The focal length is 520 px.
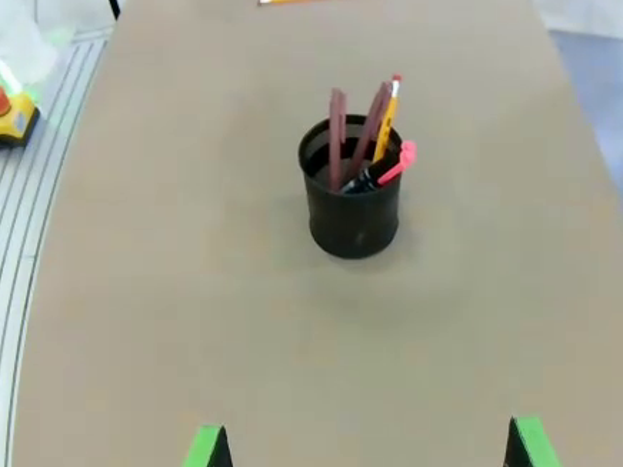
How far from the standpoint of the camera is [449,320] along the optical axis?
0.425 meters

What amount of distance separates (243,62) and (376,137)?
0.278 meters

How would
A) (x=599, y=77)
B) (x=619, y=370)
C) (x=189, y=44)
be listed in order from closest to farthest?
(x=619, y=370) < (x=189, y=44) < (x=599, y=77)

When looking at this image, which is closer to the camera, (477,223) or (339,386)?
(339,386)

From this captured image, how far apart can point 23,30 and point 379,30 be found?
613 mm

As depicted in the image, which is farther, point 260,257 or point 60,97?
point 60,97

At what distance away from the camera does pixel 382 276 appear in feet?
1.483

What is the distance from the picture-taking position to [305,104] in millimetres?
568

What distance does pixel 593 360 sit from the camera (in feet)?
1.285

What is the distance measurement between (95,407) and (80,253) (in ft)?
0.528

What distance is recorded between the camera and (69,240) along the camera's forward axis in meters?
0.504

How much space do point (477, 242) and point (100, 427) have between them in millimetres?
376

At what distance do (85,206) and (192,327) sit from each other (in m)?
0.197

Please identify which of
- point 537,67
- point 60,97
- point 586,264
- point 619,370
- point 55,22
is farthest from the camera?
point 55,22

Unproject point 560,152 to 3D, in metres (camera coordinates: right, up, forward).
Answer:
(0.264, 0.093, 0.511)

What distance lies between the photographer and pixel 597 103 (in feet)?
6.007

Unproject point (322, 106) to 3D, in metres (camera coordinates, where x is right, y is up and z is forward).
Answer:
(0.010, 0.140, 0.564)

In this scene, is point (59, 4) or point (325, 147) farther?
point (59, 4)

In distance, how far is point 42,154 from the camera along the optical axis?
761 millimetres

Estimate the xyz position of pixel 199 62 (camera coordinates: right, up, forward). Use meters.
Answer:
(-0.143, 0.217, 0.626)

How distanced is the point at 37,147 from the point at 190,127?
1.235 ft

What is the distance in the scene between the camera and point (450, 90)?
22.27 inches

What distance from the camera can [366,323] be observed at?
1.412 ft
